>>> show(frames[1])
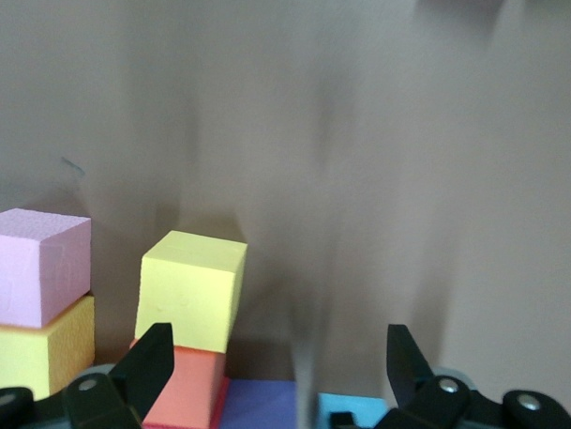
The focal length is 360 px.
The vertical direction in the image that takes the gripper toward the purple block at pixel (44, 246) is up.
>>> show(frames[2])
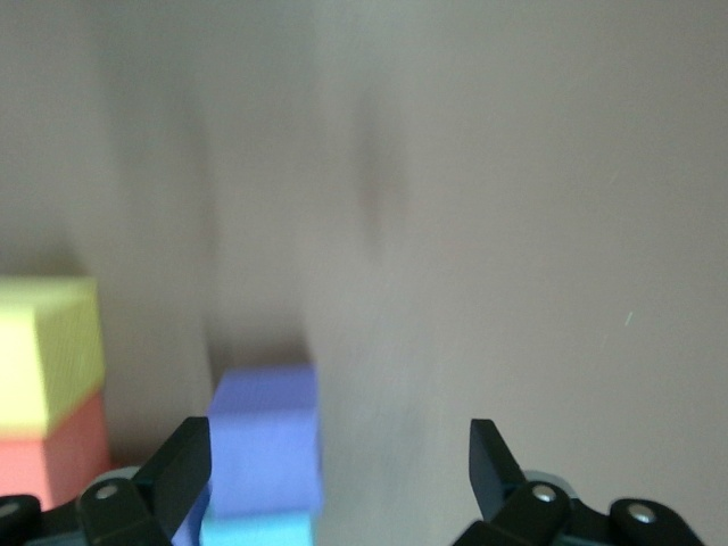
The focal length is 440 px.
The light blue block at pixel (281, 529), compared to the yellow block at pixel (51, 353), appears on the right side in the image.
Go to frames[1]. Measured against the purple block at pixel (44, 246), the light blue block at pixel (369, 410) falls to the right in the image.
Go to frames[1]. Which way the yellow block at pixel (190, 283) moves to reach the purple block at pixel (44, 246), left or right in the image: left.
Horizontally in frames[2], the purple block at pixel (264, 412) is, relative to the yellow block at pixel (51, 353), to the right.
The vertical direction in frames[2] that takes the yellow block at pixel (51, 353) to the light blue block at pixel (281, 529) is down.
